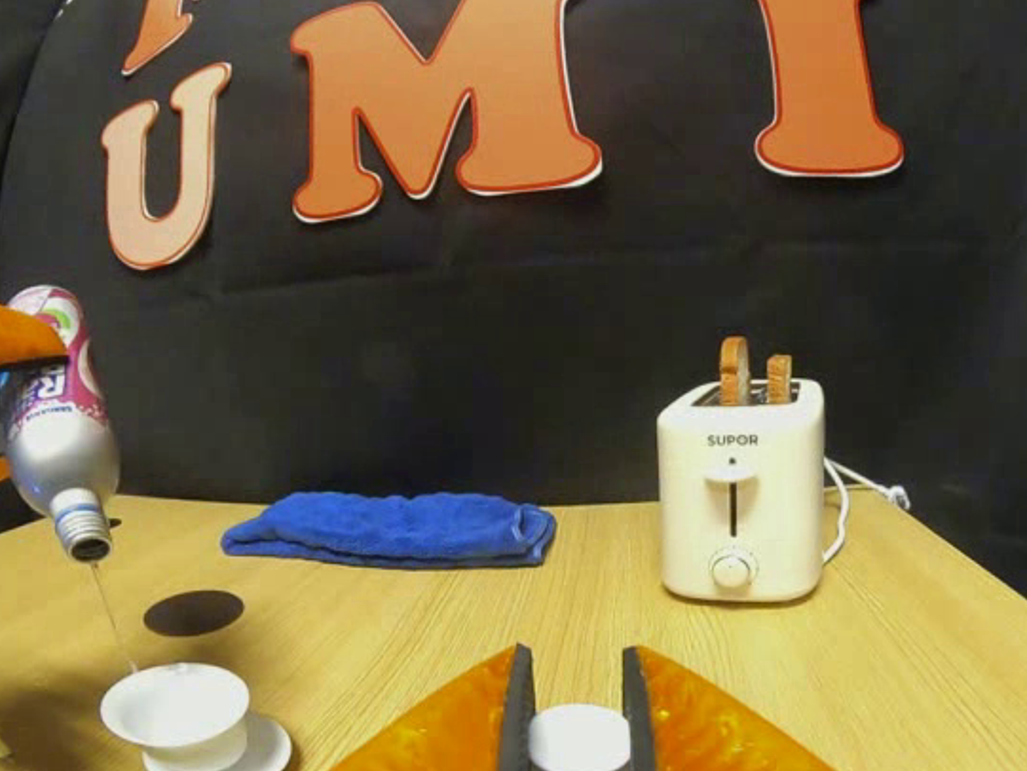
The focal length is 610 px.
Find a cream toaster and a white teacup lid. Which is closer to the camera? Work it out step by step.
Cream toaster: pixel (741, 487), depth ≈ 39.9 cm
White teacup lid: pixel (579, 739), depth ≈ 11.0 cm
Comparison: 11.0 < 39.9
Closer to the camera: white teacup lid
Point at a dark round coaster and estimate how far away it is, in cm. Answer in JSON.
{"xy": [194, 614], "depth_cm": 44.1}
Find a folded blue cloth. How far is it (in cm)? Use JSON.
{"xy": [392, 528], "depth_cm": 61.8}
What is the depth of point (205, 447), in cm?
77.1
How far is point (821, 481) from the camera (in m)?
0.40
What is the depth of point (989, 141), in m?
0.48
